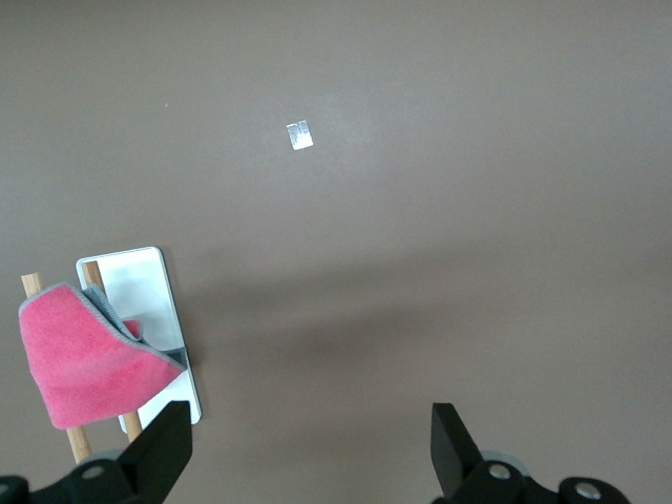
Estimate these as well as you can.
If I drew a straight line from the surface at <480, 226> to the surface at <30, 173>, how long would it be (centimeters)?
55.3
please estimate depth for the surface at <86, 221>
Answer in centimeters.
50.0
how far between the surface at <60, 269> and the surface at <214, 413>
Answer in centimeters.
27.0
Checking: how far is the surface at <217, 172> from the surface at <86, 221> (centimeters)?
17.6
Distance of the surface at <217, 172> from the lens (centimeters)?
49.1
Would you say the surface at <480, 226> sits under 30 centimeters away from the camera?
Nope.
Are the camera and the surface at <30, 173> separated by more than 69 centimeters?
Nope.
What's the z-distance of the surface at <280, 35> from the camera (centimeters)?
46.7
